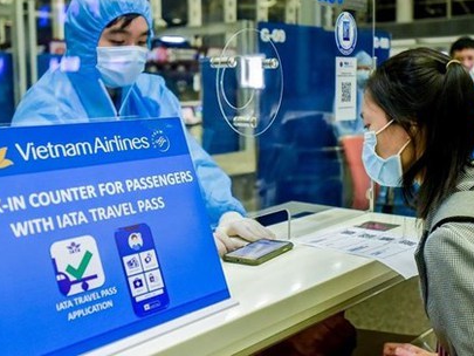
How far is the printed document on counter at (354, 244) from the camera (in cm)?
163.9
